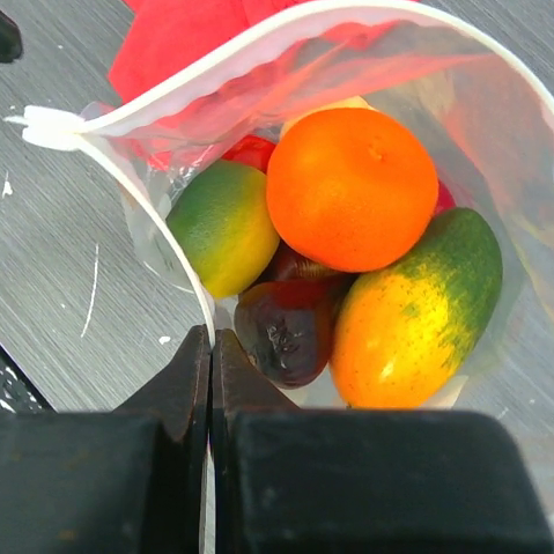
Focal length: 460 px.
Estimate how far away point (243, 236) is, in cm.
21.4
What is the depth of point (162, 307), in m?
0.370
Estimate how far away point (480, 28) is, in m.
0.323
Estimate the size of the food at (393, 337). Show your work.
Actual size ~ 9.7 cm
Edges: (335, 386), (499, 250)
Size in the image = sqrt((499 - 335)**2 + (386 - 250)**2) = 213 px
